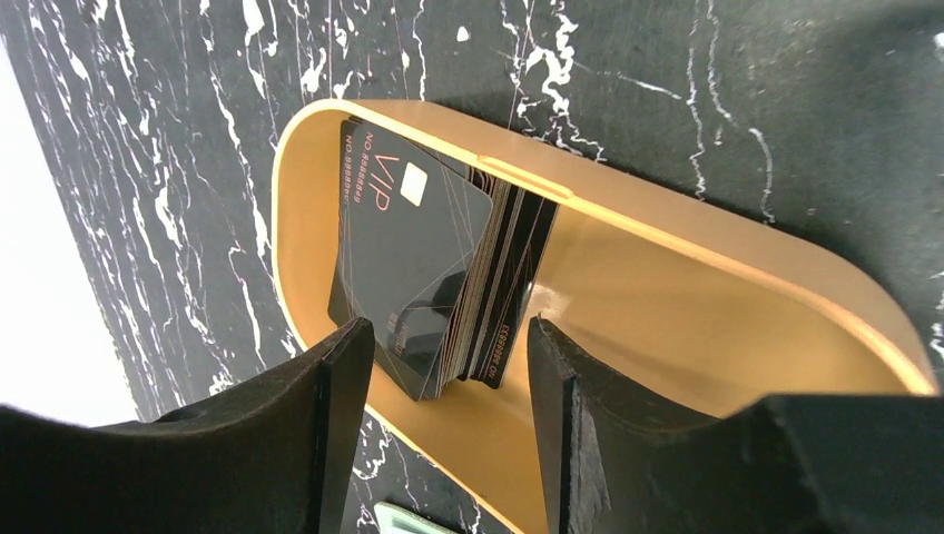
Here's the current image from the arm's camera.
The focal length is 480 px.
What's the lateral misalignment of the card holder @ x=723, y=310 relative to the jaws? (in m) right 0.07
